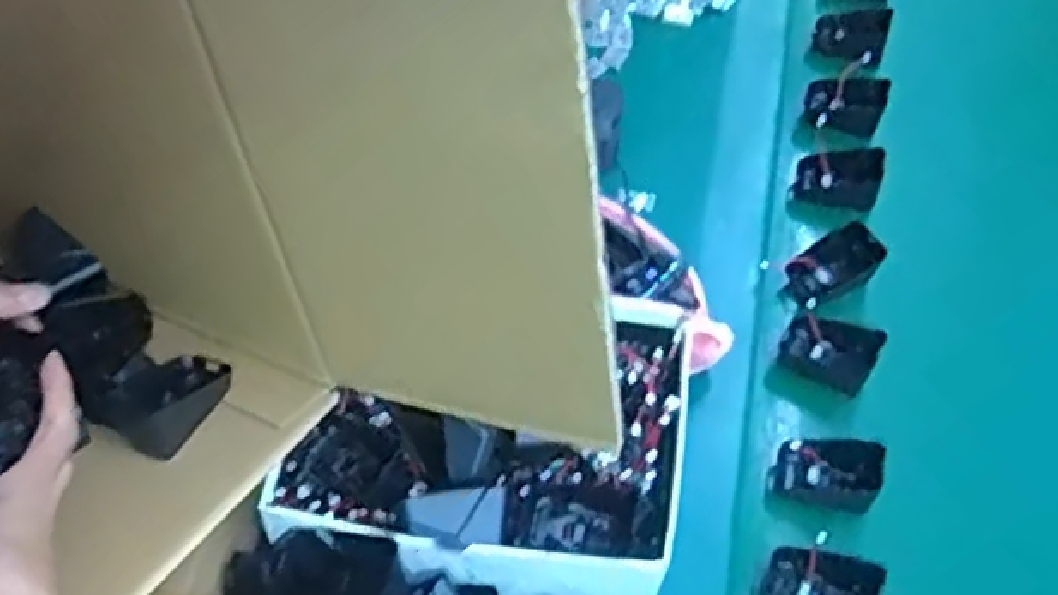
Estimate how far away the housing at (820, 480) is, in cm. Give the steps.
Edge pixels: (770, 467), (883, 483)
Physical size: about 7.8 cm
Apparent size = sqrt((883 - 770)^2 + (483 - 467)^2) = 114 px
Focal length: about 1050 px
Distance from the camera = focal length * physical size / apparent size = 1050 * 7.8 / 114 = 71.8 cm
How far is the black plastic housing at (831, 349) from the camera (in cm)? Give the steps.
Edge pixels: (784, 332), (874, 368)
Physical size: about 7.1 cm
Apparent size = sqrt((874 - 784)^2 + (368 - 332)^2) = 97 px
Distance from the camera = focal length * physical size / apparent size = 1050 * 7.1 / 97 = 76.9 cm
